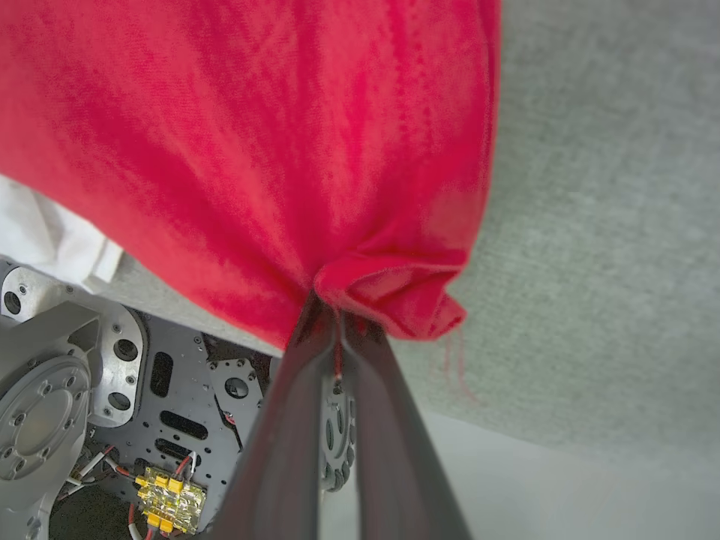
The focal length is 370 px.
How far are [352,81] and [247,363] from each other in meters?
0.289

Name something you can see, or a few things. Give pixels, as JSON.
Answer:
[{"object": "garment", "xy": [228, 136]}]

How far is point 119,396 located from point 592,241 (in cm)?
43.8

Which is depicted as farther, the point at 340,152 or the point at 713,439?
the point at 713,439

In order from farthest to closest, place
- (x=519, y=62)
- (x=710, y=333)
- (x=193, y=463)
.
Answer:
(x=193, y=463), (x=710, y=333), (x=519, y=62)

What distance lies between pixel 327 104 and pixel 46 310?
1.218 ft

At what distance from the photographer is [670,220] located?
8.1 cm

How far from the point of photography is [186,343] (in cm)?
34.4

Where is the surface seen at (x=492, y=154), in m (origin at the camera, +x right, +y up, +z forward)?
(0.027, 0.024, 0.078)

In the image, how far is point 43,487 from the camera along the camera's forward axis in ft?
1.001

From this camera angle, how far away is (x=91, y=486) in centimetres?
42.5

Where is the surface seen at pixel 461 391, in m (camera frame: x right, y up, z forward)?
(0.031, -0.038, 0.118)

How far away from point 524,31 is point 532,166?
25 mm

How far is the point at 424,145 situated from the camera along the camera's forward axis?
0.078 metres

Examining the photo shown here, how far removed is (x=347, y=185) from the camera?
8.7cm

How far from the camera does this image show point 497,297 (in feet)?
0.315

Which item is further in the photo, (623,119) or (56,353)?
(56,353)

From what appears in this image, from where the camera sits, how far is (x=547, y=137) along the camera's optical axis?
0.252ft
